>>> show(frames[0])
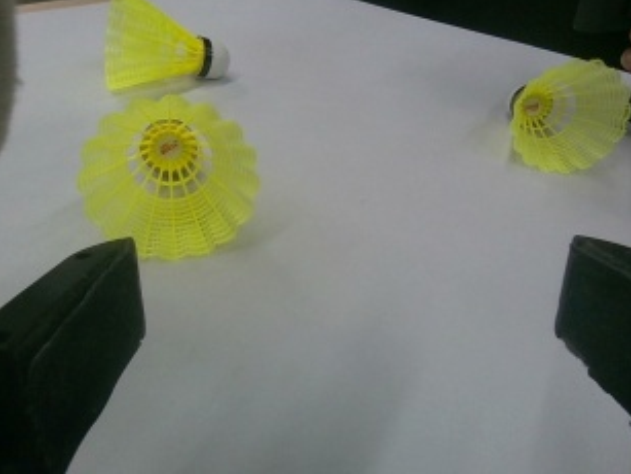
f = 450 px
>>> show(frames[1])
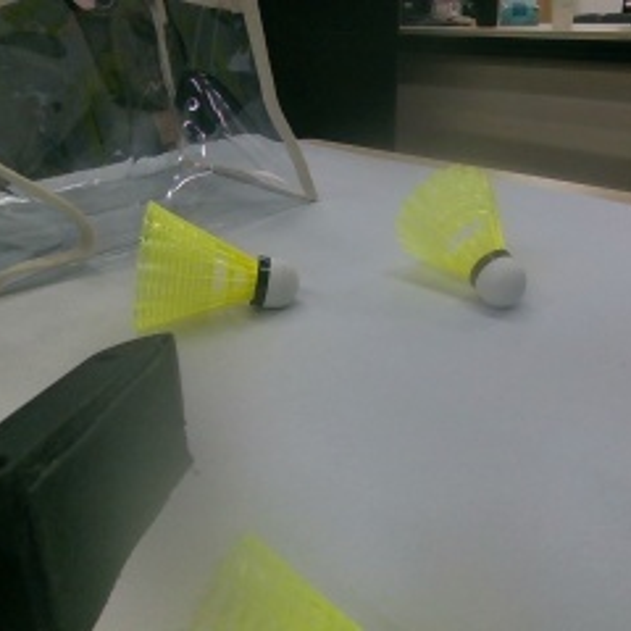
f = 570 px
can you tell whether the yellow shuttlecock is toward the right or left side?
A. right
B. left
A
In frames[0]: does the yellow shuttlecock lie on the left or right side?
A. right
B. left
B
